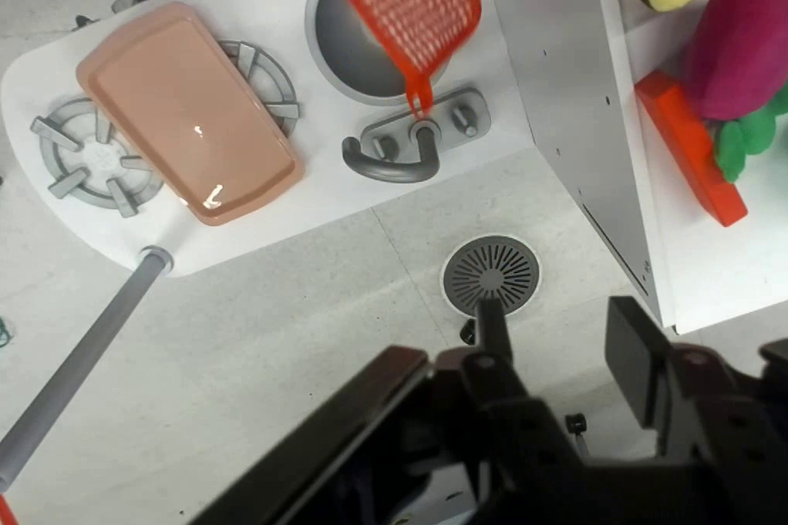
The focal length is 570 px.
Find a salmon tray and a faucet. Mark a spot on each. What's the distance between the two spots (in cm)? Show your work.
Salmon tray: pixel (190, 116), depth ≈ 63.4 cm
Faucet: pixel (394, 171), depth ≈ 51.8 cm
Gap in the image plane ≈ 25.6 cm
Depth gap = 63.4 - 51.8 = 11.6 cm
Total distance = sqrt(gap in the image plane^2 + depth gap^2) = sqrt(25.6^2 + 11.6^2) = 28.1 cm
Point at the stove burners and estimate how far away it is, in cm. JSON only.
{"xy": [122, 201], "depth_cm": 67.7}
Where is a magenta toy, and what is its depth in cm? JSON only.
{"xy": [745, 58], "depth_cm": 24.1}
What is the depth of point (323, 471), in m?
0.091
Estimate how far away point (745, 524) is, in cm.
7.4
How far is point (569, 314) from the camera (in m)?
1.392
